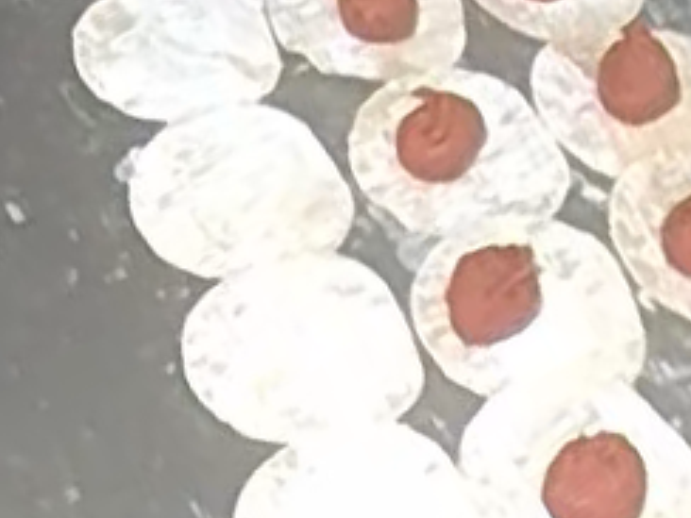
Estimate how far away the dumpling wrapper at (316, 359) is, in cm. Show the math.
Opposite edges: (179, 349), (417, 349)
Physical size ≈ 8.6 cm
Size in pixels = 417 − 179 = 238 px
Focal length ≈ 1620 px
Depth = focal length × physical size ÷ size in pixels = 1620 × 8.6 ÷ 238 = 58.5 cm
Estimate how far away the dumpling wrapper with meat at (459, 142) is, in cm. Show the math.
Opposite edges: (346, 154), (565, 155)
Physical size ≈ 8.7 cm
Size in pixels = √((565 − 346)² + (155 − 154)²) = 219 px
Depth = focal length × physical size ÷ size in pixels = 1620 × 8.7 ÷ 219 = 64.4 cm
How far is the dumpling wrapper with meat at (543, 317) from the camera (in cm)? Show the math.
Opposite edges: (409, 305), (639, 307)
Physical size ≈ 8.5 cm
Size in pixels = √((639 − 409)² + (307 − 305)²) = 230 px
Depth = focal length × physical size ÷ size in pixels = 1620 × 8.5 ÷ 230 = 59.9 cm
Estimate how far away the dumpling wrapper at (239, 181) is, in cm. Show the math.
Opposite edges: (129, 215), (336, 165)
Physical size ≈ 8.3 cm
Size in pixels = √((336 − 129)² + (215 − 165)²) = 213 px
Depth = focal length × physical size ÷ size in pixels = 1620 × 8.3 ÷ 213 = 63.1 cm
